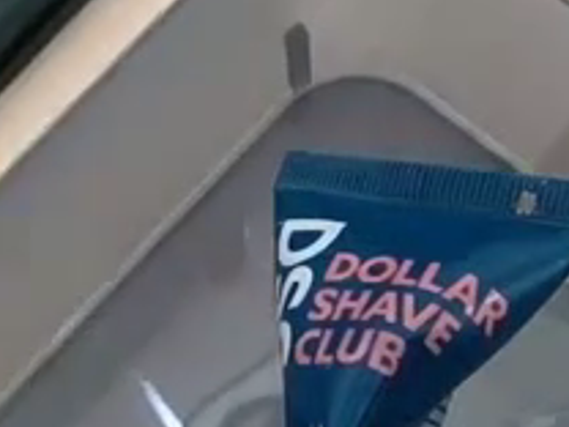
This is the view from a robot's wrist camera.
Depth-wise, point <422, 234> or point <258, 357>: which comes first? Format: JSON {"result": "point <422, 234>"}
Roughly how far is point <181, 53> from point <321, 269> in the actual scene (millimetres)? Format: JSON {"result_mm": 131}
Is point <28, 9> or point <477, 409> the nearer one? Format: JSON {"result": "point <477, 409>"}
